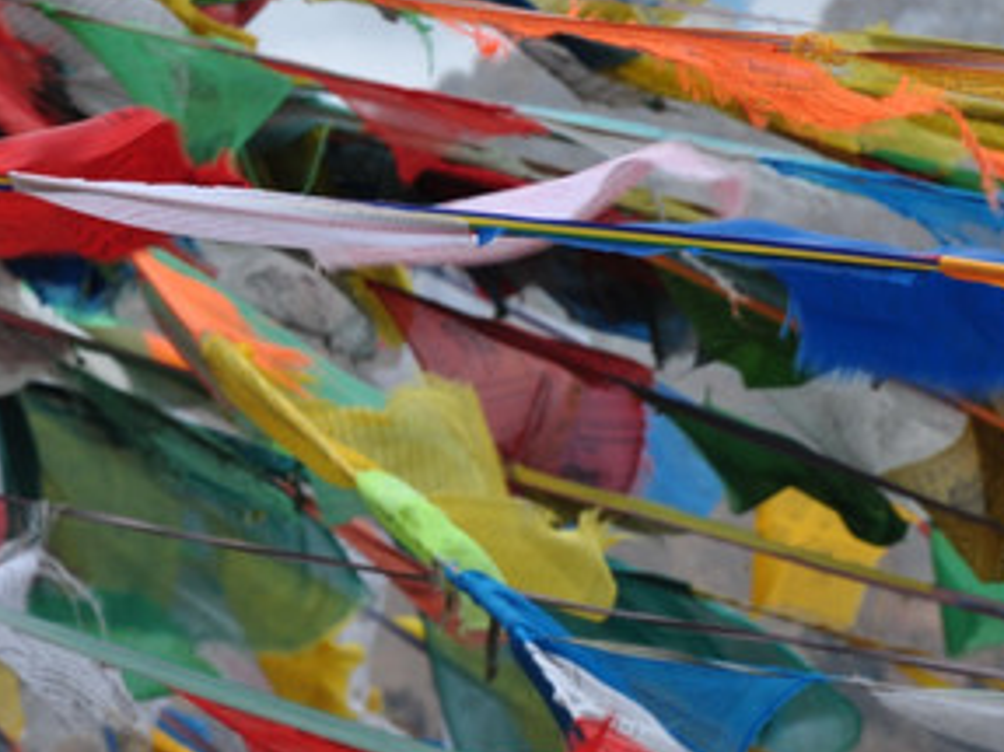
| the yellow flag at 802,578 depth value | 9.5 feet |
